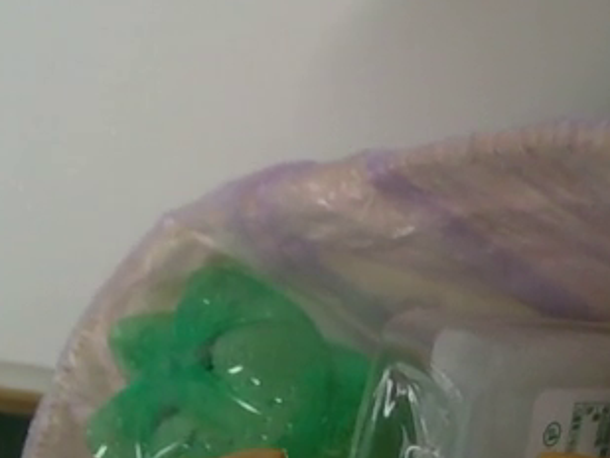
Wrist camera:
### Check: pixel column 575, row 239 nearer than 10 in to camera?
yes

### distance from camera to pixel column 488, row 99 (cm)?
I'd estimate 47 cm.

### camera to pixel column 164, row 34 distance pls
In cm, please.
42 cm or so.

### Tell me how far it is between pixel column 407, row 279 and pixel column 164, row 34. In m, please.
0.27 m

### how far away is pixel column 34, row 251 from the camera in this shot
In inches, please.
24 in, roughly.

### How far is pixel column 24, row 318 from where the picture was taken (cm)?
Depth: 73 cm.

